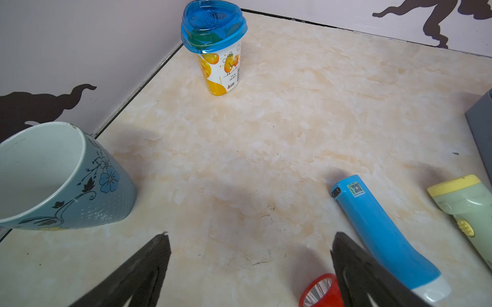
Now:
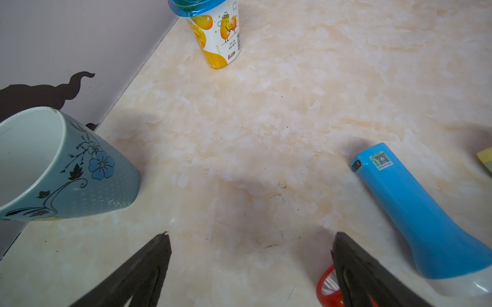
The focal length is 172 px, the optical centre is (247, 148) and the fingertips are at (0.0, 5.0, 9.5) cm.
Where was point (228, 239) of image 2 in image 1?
[220, 255]
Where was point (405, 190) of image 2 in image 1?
[373, 216]
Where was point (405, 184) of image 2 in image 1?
[374, 211]
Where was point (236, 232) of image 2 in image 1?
[227, 249]
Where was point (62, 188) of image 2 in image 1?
[75, 200]
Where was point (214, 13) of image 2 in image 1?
[221, 53]
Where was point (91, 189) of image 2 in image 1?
[97, 202]
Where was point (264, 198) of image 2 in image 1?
[254, 218]
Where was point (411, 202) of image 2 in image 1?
[378, 226]
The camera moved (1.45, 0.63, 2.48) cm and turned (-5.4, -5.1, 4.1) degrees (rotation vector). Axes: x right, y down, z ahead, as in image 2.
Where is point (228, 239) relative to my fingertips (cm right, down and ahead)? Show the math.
Same point in image 1: (220, 255)
Lens distortion: small
With the camera's turn undone = (220, 255) rotated by (5.4, 5.1, -4.1) degrees = (243, 234)
Shift in x = 243 - 228 = 15 px
Pixels from centre = 243 - 247 = -4 px
Depth = (focal length × move right - pixels from centre × move ahead) / shift = (172 × 1.45 - (-4) × 2.48) / 15 = (249.4 - (-9.92)) / 15 = 259.32 / 15 = 17.3 cm
Right of the camera ≈ -1.9 cm
Down from the camera ≈ 8.6 cm
Offset = (right, down, depth) - fingertips = (-1.9, 8.6, 17.3) - (0.0, 5.0, 9.5) = (-1.9, 3.6, 7.8) cm
Would closing now pinch that exact spot? no
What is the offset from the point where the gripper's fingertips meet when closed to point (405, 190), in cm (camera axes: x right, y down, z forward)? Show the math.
Same point in image 1: (373, 216)
Lens distortion: small
With the camera's turn undone = (373, 216) rotated by (5.4, 5.1, -4.1) degrees = (398, 192)
Shift in x = 398 - 405 = -7 px, too small to triangulate
Depth ≈ 15.4 cm
Right of the camera ≈ 14.2 cm
Down from the camera ≈ 3.6 cm
Offset = (right, down, depth) - fingertips = (14.2, 3.6, 15.4) - (0.0, 5.0, 9.5) = (14.2, -1.4, 5.9) cm
Would closing now pinch that exact spot? no
